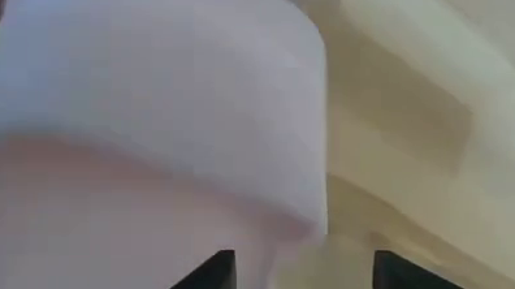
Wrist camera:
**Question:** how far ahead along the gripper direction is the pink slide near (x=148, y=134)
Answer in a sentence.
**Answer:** The axial distance from the jaws to the pink slide near (x=148, y=134) is 48 millimetres.

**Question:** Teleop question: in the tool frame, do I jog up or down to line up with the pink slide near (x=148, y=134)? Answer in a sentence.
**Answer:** To aim directly at the pink slide near (x=148, y=134), the end effector must shift, in its own frame, up.

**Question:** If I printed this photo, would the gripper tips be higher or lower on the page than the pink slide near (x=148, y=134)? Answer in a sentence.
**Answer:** In the photo, the gripper tips appear lower than the pink slide near (x=148, y=134).

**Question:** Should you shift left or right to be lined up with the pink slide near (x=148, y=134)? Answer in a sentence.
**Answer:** Compared with the jaws, the pink slide near (x=148, y=134) is off to the left.

